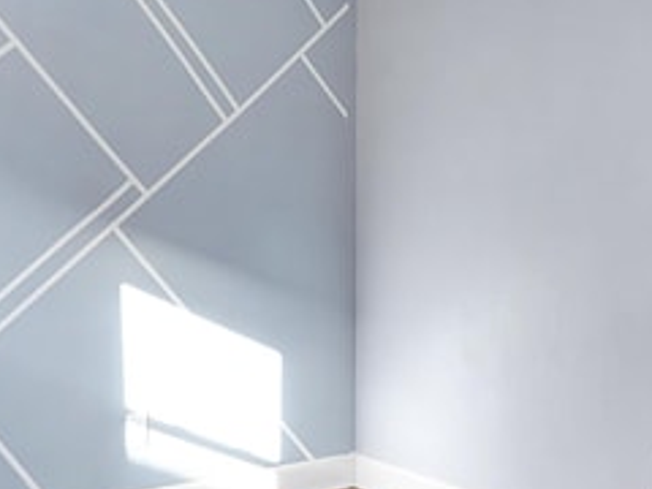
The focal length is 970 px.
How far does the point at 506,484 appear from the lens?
3791 millimetres

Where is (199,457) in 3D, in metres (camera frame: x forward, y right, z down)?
(4.03, -0.52, 0.86)

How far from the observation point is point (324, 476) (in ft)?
14.5

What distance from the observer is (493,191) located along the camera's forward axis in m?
3.81

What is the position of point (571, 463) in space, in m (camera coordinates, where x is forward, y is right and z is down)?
(3.53, 0.87, 0.77)

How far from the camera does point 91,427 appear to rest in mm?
3727

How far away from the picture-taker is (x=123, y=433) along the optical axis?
3813 millimetres

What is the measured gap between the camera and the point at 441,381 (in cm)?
408

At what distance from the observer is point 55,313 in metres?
3.62

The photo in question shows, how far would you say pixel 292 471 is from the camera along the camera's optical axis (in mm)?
4313

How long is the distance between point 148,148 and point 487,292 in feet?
4.77

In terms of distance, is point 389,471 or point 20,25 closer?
point 20,25

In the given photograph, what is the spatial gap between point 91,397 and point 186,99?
123 centimetres

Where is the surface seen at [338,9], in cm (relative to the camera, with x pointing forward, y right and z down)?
(442, 6, -109)

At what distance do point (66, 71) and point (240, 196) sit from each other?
2.99 feet

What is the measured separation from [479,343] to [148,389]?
4.34 feet

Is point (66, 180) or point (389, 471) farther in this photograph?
point (389, 471)

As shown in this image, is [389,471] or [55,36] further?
[389,471]

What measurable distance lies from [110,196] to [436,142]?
4.47 feet

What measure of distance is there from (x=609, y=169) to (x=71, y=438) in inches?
86.3

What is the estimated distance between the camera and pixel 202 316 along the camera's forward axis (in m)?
4.01
